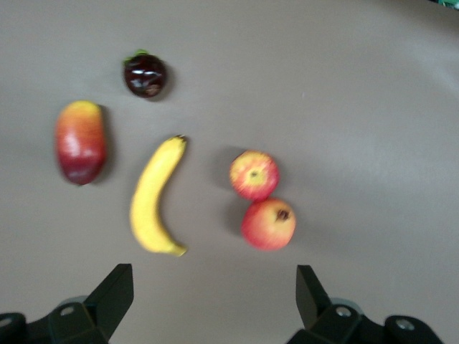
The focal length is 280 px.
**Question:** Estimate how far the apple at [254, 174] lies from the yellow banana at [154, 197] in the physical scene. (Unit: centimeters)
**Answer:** 15.2 cm

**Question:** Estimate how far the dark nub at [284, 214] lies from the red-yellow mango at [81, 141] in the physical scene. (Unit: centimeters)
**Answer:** 29.6 cm

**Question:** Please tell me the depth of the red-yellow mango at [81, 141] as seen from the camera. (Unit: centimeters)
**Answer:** 37.8 cm

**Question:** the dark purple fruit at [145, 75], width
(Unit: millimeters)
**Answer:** 59 mm

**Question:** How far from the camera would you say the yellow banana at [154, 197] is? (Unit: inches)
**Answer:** 16.2 in

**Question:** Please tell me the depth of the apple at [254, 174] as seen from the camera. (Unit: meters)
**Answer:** 0.382 m

